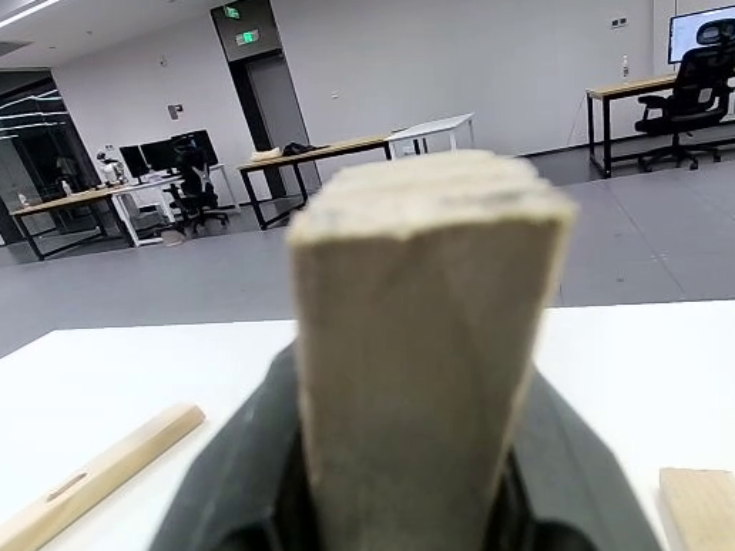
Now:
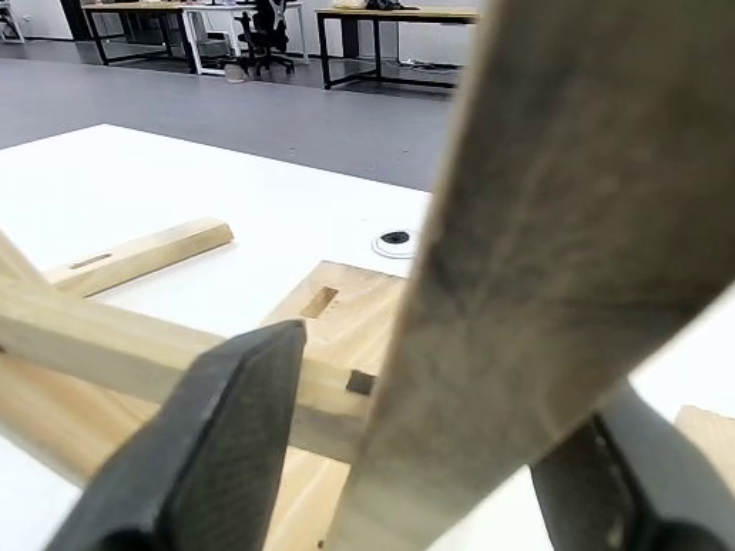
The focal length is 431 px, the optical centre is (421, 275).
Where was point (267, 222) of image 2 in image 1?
[235, 390]
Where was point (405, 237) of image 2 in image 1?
hidden
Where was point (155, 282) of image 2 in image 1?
[136, 487]
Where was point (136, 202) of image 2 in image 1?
[100, 406]
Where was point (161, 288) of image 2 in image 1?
[143, 491]
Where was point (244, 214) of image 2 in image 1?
[211, 387]
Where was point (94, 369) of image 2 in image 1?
out of view
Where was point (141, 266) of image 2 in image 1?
[119, 474]
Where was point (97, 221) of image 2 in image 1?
[64, 436]
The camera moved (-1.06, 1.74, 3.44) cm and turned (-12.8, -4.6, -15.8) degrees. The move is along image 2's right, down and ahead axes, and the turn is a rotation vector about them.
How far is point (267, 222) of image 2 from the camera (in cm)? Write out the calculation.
Match in image 1: (235, 390)
Lens distortion: small
With the camera's turn undone = (235, 390) rotated by (12.8, 4.6, 15.8) degrees = (268, 243)
Parallax in y = 243 - 222 = 21 px
Pixels from centre = 243 - 275 = -32 px
Depth = (focal length * move down - pixels from centre * move ahead) / parallax = (431 * 1.74 - (-32) * 3.44) / 21 = (749.94 - (-110.08)) / 21 = 860.02 / 21 = 41.0 cm
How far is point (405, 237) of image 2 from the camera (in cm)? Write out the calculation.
Match in image 1: hidden, so can't triangulate
Estimated depth ≈ 39.8 cm
